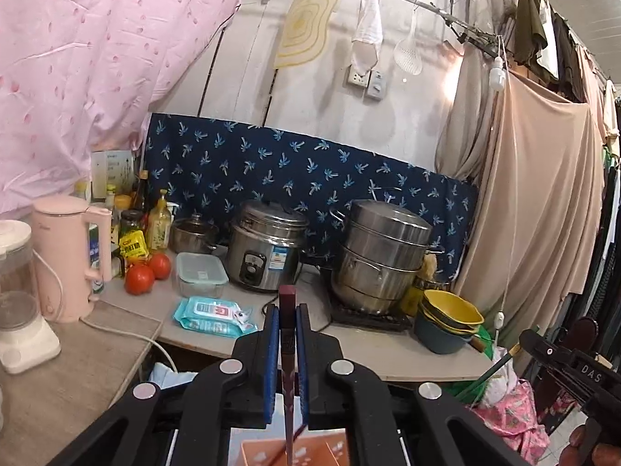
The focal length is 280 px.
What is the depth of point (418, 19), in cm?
96.1
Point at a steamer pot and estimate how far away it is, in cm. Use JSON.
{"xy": [378, 256], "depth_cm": 76.9}
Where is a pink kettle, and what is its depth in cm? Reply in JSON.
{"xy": [67, 256], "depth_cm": 42.3}
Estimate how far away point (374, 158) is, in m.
1.04
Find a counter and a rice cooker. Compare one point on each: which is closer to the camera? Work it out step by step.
Counter: at (378, 349), depth ≈ 73.2 cm
Rice cooker: at (268, 252), depth ≈ 83.6 cm
Comparison: 73.2 < 83.6
Closer to the camera: counter
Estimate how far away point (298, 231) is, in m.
0.89
